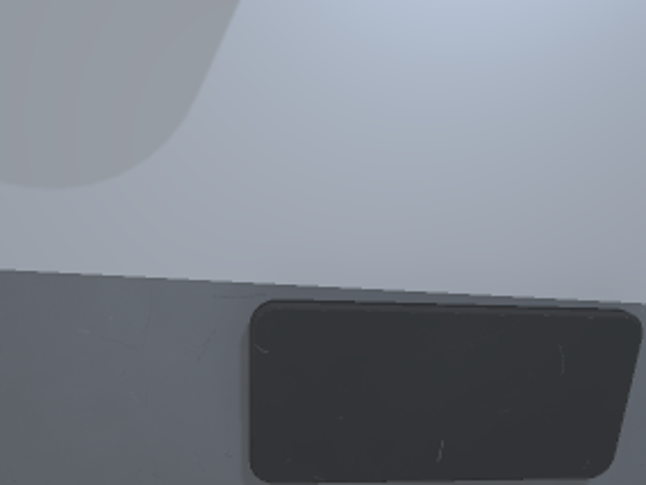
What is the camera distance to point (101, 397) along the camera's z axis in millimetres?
194

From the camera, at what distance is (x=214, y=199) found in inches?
7.42

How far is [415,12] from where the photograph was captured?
0.186 metres

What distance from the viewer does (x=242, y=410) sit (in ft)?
0.649
